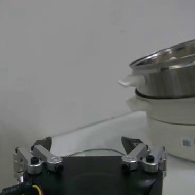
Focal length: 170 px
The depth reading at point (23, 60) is 679mm.
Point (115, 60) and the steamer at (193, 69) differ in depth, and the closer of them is the steamer at (193, 69).
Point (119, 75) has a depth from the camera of 719mm.
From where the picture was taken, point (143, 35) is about 693mm away.
